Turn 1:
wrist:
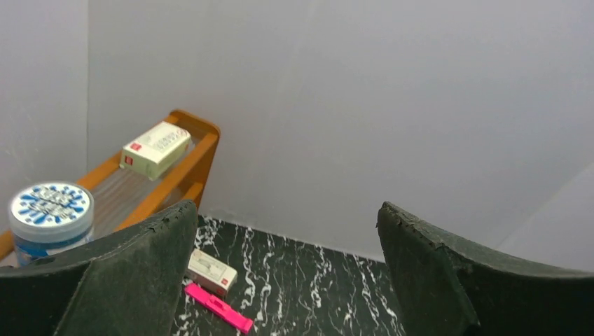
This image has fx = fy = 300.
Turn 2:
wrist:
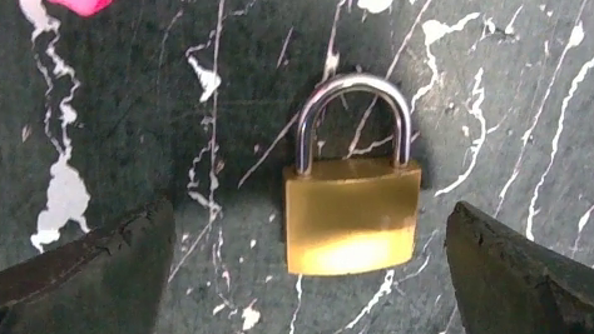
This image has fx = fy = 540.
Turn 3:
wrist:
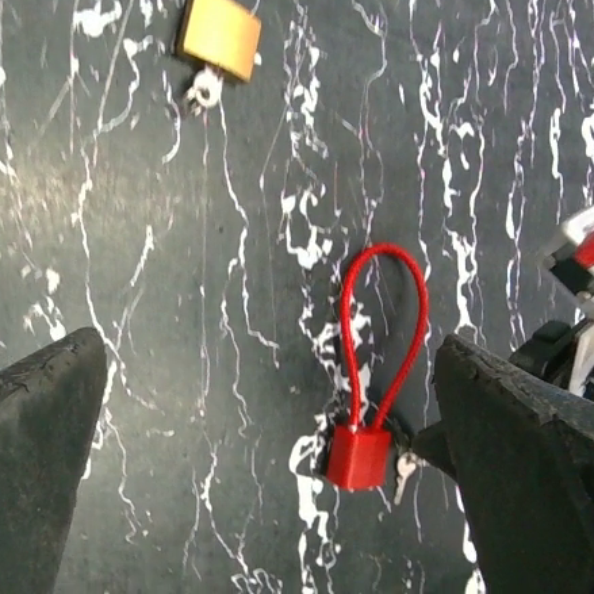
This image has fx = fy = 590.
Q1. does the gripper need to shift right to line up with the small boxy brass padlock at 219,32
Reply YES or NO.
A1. NO

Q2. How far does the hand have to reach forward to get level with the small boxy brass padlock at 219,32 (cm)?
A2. 17.2 cm

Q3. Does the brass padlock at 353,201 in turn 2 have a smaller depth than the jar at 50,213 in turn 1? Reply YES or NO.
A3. YES

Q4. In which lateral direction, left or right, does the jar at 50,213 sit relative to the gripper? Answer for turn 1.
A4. left

